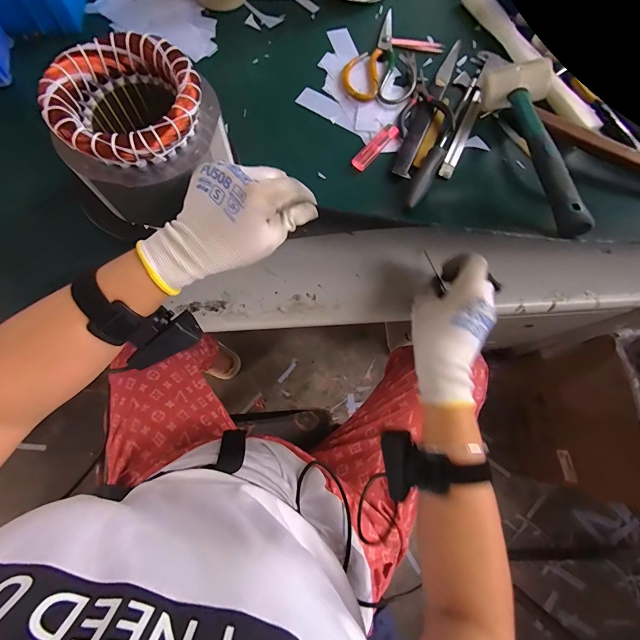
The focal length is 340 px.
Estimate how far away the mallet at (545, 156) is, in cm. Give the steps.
Edges: (514, 62), (560, 237)
Actual span parallel to the image plane ≈ 20.2 cm
Span in pixels = √((560 − 514)² + (237 − 62)²) = 181 px
Distance = focal length × actual span ÷ span in pixels = 340 × 20.2 ÷ 181 = 37.9 cm
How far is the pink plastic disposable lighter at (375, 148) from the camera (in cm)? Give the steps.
Edges: (396, 125), (354, 168)
Actual span parallel to the image plane ≈ 8.0 cm
Span in pixels = √((396 − 354)² + (168 − 125)²) = 60 px
Distance = focal length × actual span ÷ span in pixels = 340 × 8.0 ÷ 60 = 45.3 cm
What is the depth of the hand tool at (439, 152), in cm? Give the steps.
Edges: (479, 89), (407, 210)
Actual span parallel to the image plane ≈ 18.7 cm
Span in pixels = √((479 − 407)² + (210 − 89)²) = 141 px
Distance = focal length × actual span ÷ span in pixels = 340 × 18.7 ÷ 141 = 45.1 cm
